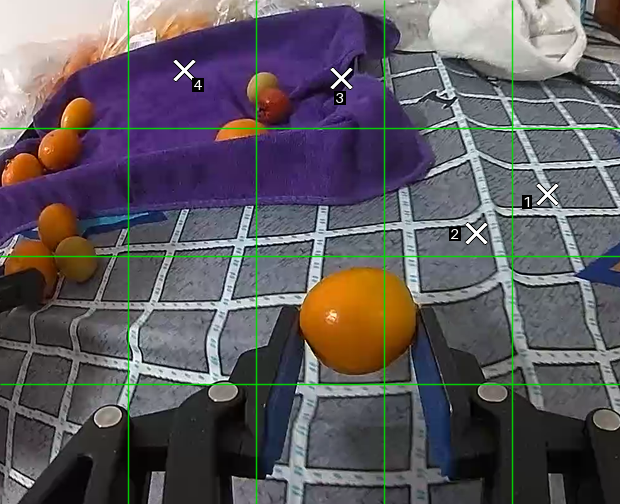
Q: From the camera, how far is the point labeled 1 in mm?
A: 173
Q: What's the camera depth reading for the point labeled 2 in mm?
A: 167
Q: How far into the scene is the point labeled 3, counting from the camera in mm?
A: 245
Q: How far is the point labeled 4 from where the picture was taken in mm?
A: 348
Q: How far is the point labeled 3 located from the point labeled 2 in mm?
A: 147
